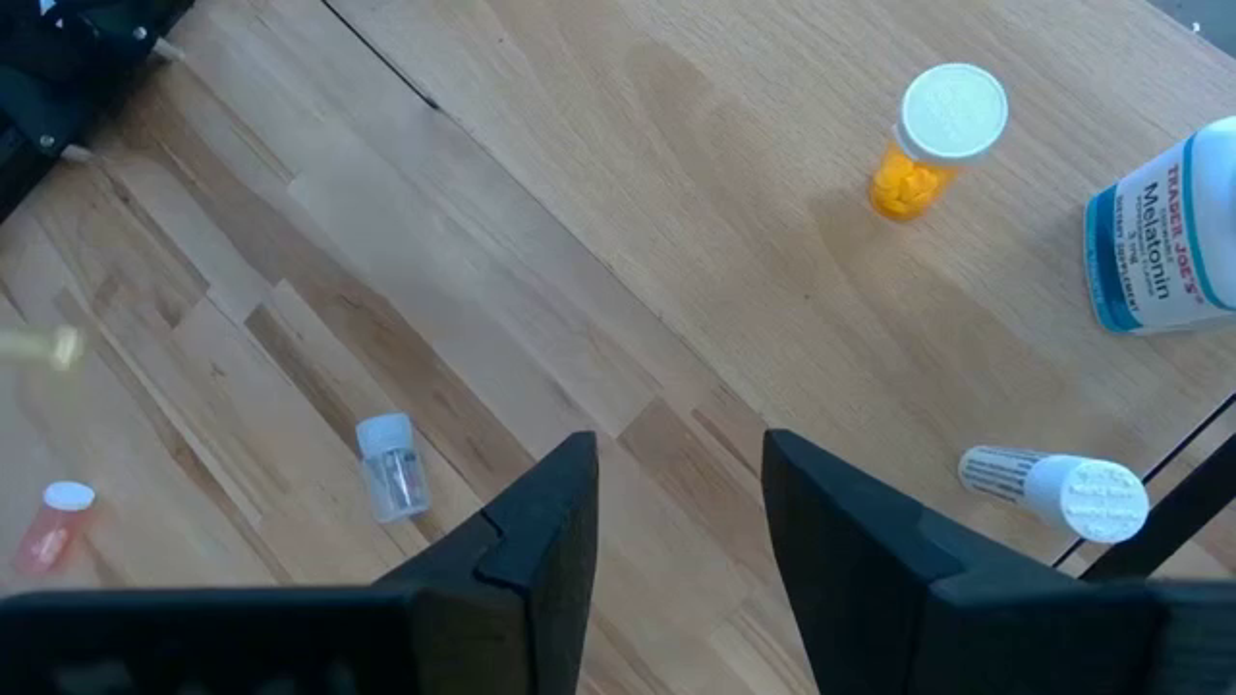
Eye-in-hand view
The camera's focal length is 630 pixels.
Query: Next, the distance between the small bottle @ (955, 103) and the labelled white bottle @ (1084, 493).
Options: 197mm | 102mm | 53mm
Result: 102mm
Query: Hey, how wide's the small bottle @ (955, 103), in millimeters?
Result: 23mm
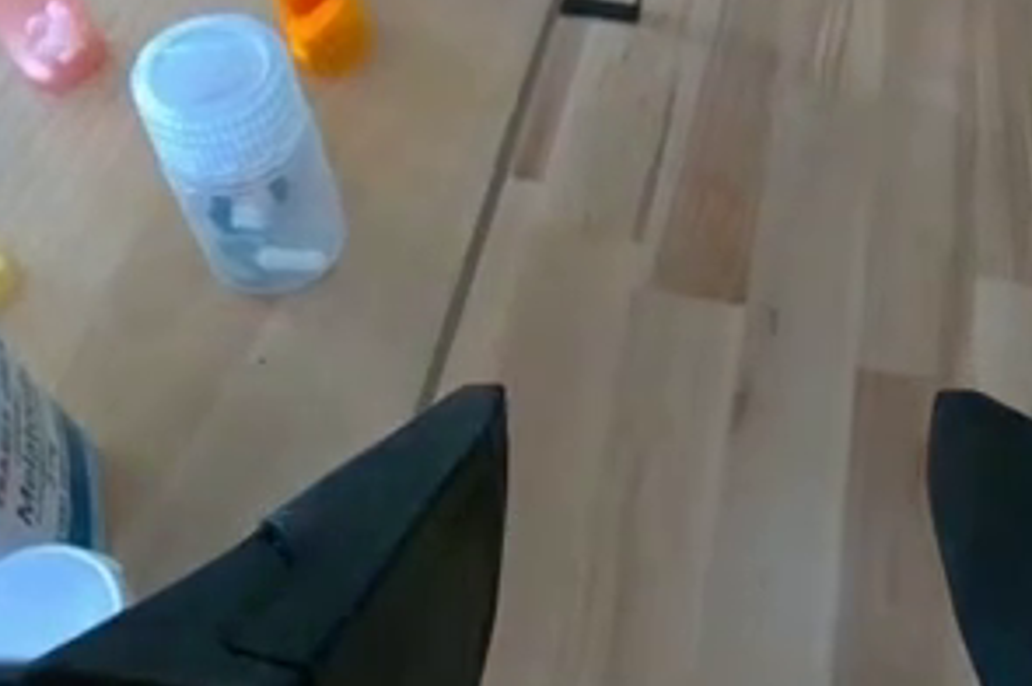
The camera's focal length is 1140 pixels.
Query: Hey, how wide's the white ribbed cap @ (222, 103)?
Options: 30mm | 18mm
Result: 30mm
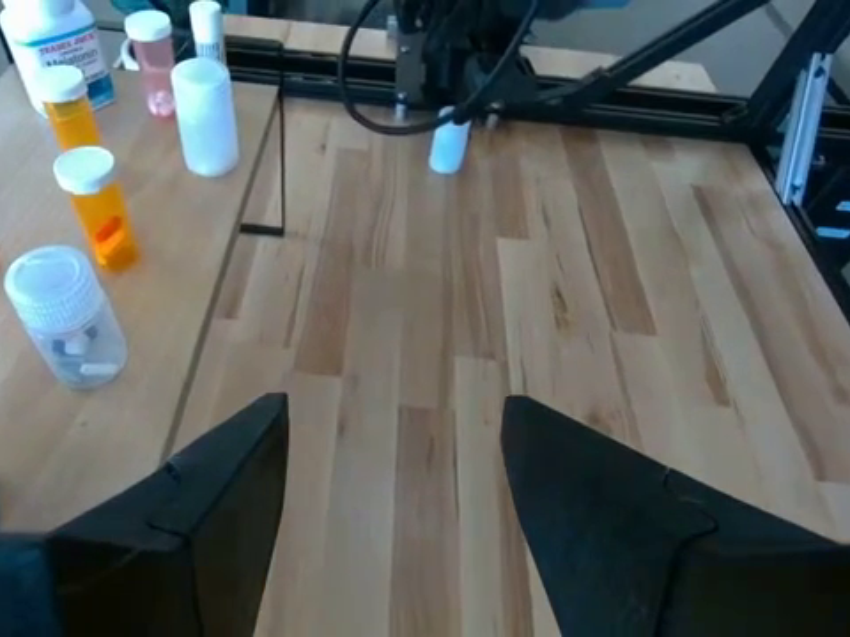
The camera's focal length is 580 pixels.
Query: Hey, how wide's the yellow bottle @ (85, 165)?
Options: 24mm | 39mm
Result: 24mm
